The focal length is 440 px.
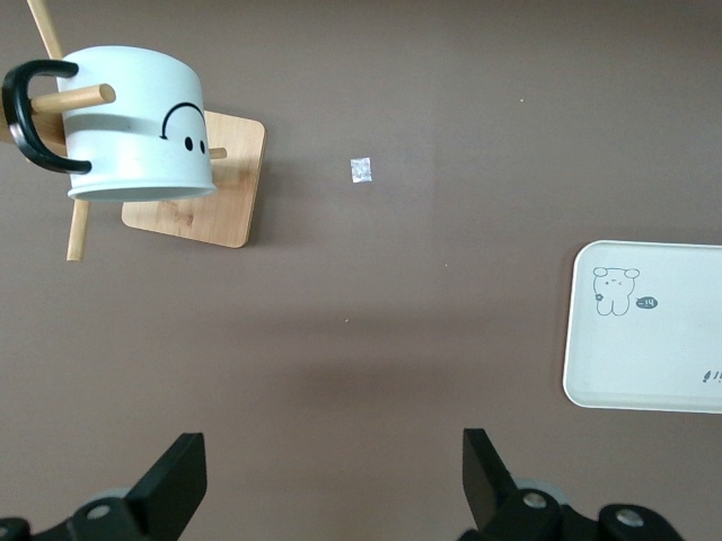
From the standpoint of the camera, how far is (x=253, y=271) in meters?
0.569

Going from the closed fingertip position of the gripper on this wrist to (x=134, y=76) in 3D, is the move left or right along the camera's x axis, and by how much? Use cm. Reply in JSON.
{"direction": "left", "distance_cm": 13.3}

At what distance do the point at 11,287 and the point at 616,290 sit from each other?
0.795m

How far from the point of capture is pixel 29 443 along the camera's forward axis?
59.8 cm

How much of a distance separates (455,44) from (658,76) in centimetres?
25.4

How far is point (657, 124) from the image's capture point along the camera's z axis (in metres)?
0.541

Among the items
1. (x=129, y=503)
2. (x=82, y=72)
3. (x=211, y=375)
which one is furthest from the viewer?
(x=211, y=375)

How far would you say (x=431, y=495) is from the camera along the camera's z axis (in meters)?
0.596

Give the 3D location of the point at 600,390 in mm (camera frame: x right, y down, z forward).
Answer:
(312, 152, 574)

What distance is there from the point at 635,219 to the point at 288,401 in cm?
51.0

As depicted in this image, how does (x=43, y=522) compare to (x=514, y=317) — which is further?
(x=43, y=522)

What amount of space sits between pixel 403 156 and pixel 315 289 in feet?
0.668

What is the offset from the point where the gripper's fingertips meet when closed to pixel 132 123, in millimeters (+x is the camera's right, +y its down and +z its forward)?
(-134, -157, 106)

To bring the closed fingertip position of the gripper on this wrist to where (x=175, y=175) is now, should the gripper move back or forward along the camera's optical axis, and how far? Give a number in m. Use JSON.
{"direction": "forward", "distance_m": 0.120}

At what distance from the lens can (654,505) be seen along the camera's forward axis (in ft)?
1.942

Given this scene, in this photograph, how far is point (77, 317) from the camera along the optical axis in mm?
579

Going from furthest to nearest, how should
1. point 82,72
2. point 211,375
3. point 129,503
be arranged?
point 211,375
point 82,72
point 129,503

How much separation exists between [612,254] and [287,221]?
41.8cm

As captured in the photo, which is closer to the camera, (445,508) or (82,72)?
(82,72)

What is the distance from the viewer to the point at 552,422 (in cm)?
58.2

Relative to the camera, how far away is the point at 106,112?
0.267 metres

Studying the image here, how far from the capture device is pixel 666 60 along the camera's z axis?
1.749ft

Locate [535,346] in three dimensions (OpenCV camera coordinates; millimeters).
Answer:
(224, 93, 572)

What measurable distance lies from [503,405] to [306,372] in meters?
0.267

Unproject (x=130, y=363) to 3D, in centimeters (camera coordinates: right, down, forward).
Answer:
(-31.5, 11.8, 58.4)

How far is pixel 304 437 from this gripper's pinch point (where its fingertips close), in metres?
0.460

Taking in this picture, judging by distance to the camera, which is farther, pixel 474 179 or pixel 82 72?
pixel 474 179
